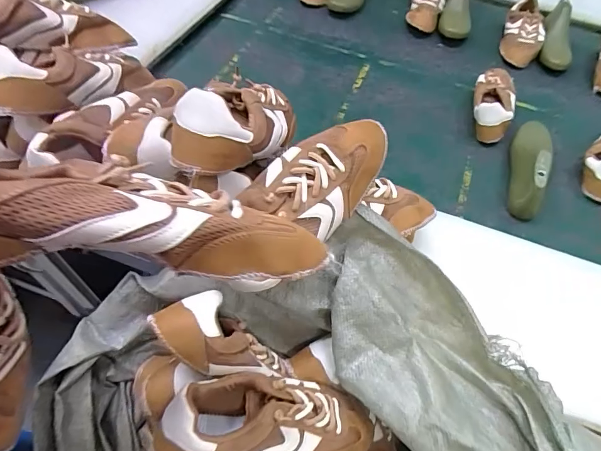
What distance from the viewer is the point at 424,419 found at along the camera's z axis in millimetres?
403

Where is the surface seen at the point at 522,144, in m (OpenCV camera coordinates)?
(0.410, -0.149, 0.723)

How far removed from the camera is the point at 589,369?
0.50 metres

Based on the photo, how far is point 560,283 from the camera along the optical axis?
0.56 m

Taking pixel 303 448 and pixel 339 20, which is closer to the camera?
pixel 303 448

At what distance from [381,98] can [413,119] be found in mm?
98

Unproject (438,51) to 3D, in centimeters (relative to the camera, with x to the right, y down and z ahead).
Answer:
(34.2, -42.7, 99.5)

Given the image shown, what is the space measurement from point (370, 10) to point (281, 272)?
1048 mm

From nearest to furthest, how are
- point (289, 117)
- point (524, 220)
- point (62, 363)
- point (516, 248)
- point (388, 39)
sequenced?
point (62, 363), point (289, 117), point (516, 248), point (524, 220), point (388, 39)

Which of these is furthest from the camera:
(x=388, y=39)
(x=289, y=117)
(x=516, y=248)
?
(x=388, y=39)

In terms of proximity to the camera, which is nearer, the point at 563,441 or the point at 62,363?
the point at 563,441

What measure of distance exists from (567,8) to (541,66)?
191 mm

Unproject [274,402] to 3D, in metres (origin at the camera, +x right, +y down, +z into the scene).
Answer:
(-0.025, 0.175, 0.401)

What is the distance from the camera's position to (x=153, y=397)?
453 mm

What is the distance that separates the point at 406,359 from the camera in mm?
450

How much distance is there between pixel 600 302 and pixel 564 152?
0.40m

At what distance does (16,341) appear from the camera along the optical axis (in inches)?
12.96

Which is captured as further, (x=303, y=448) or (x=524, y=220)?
(x=524, y=220)

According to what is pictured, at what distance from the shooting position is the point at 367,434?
1.494 feet

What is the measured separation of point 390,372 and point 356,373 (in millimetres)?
38

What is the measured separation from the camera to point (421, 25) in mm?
1036

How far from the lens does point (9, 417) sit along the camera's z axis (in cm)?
32.2

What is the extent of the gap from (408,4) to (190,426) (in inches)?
46.09
